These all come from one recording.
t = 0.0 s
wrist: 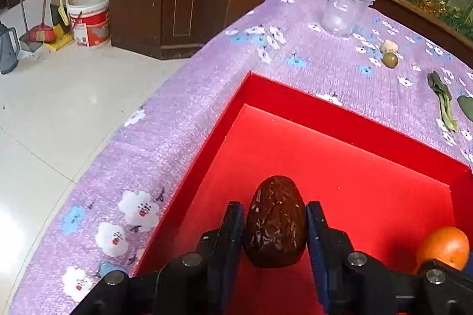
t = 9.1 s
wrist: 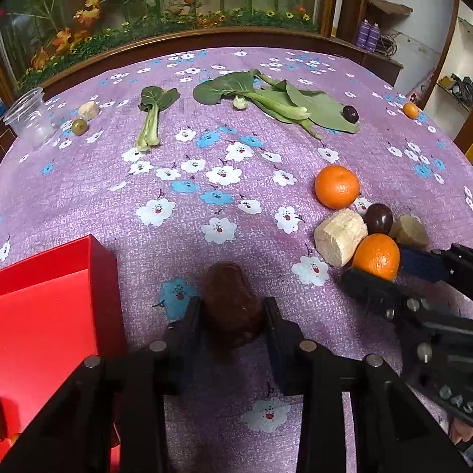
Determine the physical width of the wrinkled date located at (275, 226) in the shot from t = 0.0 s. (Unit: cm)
2.6 centimetres.
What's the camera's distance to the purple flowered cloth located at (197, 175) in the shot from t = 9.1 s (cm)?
17.6 centimetres.
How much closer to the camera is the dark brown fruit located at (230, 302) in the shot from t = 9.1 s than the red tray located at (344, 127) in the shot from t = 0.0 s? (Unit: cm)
11.0 centimetres.
